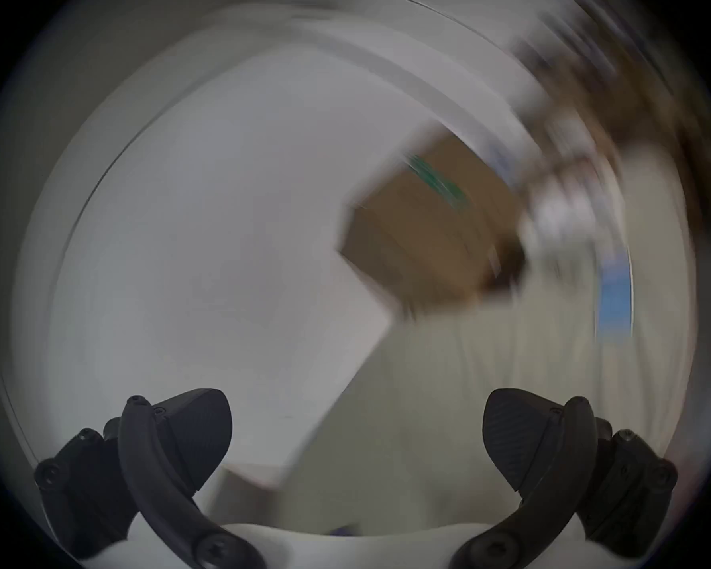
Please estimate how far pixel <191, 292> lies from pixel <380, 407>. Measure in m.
1.185 m
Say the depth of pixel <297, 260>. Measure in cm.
120.4 cm
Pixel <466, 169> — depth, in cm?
69.9 cm
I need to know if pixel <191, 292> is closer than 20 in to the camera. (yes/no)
no
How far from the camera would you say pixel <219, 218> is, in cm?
117.1 cm
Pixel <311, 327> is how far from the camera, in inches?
46.3 in
